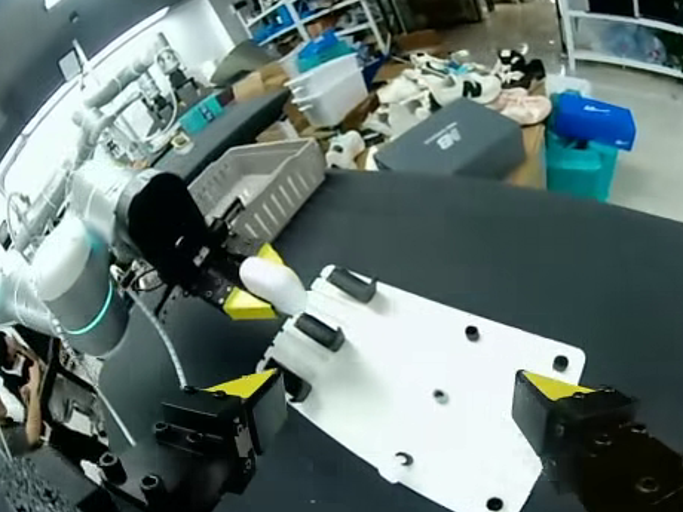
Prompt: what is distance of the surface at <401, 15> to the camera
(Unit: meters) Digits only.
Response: 2.75

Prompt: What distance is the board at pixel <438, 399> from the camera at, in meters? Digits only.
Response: 0.22

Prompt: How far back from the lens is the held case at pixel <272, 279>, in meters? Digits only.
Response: 0.22

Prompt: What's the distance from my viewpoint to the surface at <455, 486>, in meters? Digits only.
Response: 0.18

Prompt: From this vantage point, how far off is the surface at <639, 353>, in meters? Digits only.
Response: 0.16

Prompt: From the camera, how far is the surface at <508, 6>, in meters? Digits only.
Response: 3.97

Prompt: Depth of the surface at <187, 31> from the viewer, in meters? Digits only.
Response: 3.31

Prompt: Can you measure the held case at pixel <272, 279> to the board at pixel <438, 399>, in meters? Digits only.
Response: 0.16

